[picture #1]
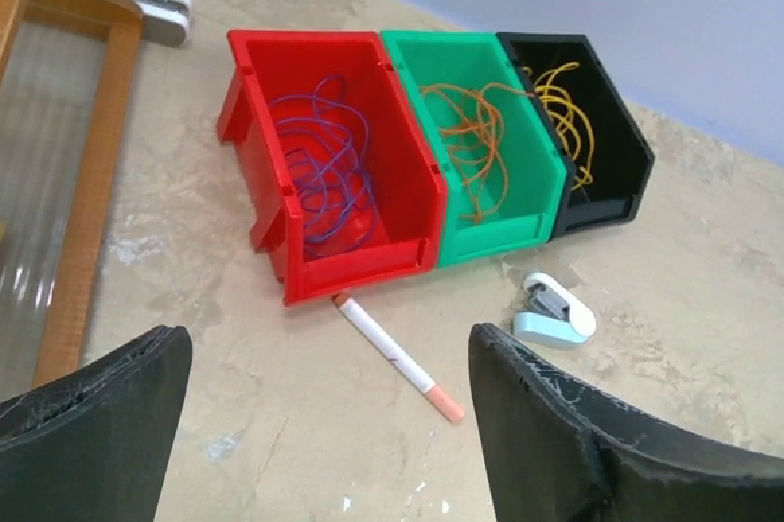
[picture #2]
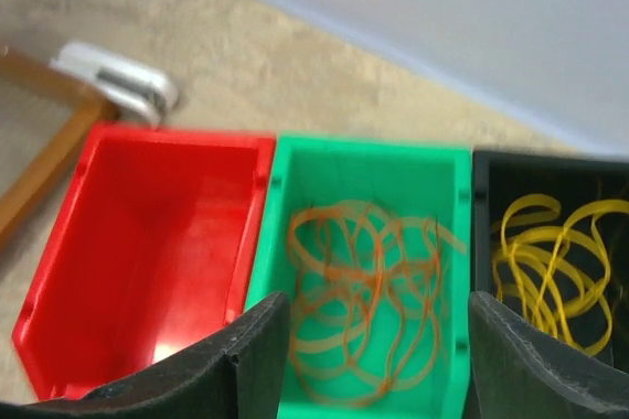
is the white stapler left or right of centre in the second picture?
left
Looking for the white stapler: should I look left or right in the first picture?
right
